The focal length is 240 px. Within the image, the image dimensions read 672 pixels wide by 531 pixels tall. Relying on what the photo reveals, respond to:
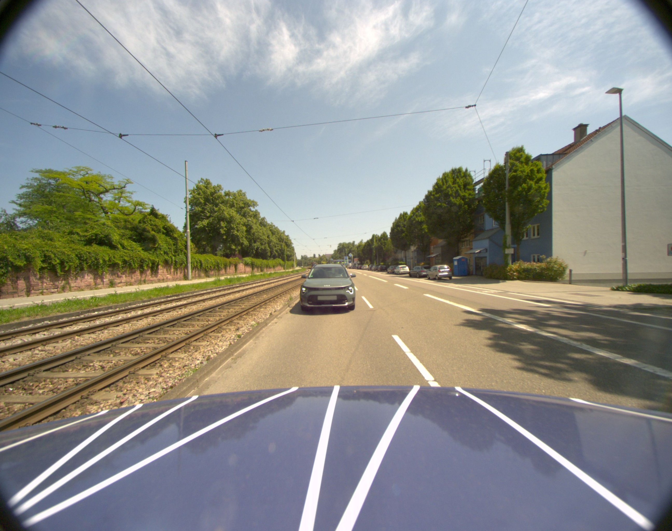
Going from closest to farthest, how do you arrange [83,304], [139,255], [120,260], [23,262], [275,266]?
1. [83,304]
2. [23,262]
3. [120,260]
4. [139,255]
5. [275,266]

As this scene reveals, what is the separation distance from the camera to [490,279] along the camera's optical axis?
828 inches

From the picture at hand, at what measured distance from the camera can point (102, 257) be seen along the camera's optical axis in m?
14.3

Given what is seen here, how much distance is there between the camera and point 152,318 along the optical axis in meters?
7.92

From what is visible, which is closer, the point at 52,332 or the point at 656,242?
the point at 52,332

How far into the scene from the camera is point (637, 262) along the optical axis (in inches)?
768

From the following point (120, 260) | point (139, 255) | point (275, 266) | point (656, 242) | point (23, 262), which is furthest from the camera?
point (275, 266)

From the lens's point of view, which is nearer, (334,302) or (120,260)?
(334,302)

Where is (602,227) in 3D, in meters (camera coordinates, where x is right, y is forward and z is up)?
(21.89, 19.48, 3.32)

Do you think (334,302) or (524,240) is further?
(524,240)

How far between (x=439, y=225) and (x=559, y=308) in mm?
22094

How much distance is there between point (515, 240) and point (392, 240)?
29153 millimetres

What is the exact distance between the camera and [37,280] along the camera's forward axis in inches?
443

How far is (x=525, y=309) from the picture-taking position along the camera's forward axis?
8.14 metres

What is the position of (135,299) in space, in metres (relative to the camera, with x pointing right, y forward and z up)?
(-8.86, 10.38, -1.40)

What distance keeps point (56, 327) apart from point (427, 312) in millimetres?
11250

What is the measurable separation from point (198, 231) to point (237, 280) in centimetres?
2367

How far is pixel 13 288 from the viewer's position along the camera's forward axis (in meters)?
10.4

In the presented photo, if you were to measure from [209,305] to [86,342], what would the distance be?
502cm

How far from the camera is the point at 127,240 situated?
59.0ft

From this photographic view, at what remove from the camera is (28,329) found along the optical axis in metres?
6.49

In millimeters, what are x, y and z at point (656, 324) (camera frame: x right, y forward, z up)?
(8538, 6318, -1511)

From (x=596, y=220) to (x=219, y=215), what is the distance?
144 ft
